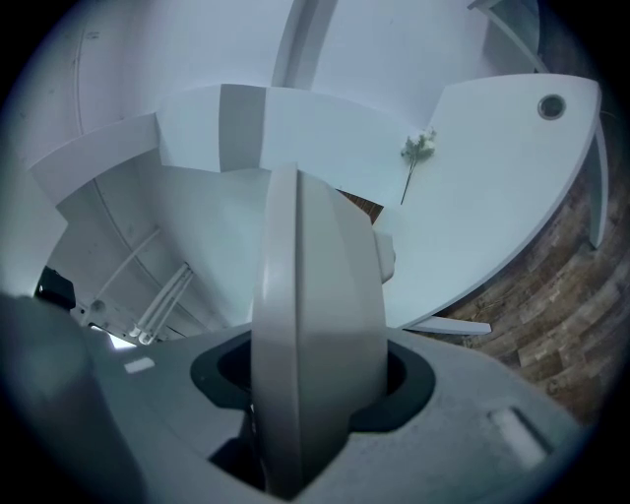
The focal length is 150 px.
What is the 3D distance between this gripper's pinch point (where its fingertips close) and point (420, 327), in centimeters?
53.2

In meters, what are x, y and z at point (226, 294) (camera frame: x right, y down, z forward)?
(-1.415, 0.752, 2.143)

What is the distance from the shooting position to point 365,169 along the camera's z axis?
59.9cm

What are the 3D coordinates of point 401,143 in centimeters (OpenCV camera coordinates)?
(35.7, -43.3, 48.3)

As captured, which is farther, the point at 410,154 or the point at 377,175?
the point at 377,175

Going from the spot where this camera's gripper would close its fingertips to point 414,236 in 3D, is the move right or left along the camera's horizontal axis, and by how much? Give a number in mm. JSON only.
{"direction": "right", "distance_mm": 325}

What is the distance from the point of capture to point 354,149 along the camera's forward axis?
0.549 metres

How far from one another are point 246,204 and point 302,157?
0.518 metres

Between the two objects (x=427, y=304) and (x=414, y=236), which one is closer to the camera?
(x=427, y=304)

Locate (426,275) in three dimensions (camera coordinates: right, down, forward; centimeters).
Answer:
(28.9, 6.9, 32.6)

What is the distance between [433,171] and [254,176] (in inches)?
33.74

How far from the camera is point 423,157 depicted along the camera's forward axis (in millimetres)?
414

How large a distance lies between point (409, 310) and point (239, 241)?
1.258 m

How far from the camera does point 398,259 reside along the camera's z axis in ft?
1.564

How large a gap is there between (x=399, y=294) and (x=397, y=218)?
0.315 m

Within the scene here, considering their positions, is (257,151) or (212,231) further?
(212,231)

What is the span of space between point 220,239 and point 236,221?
36.7cm

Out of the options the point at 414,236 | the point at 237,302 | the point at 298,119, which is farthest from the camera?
the point at 237,302

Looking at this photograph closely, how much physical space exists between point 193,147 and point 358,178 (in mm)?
806

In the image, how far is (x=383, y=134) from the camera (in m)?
0.480

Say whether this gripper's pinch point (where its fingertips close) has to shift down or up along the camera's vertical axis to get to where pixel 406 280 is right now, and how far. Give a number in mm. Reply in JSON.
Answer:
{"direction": "down", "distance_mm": 43}

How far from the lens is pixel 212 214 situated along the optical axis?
1057 mm

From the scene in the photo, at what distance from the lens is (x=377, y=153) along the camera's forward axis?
538mm

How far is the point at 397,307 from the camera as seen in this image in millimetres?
402

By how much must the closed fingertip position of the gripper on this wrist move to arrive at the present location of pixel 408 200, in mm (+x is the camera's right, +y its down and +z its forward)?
(368, -239, 396)

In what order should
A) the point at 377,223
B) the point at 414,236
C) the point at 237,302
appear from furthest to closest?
the point at 237,302 → the point at 377,223 → the point at 414,236

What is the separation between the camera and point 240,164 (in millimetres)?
617
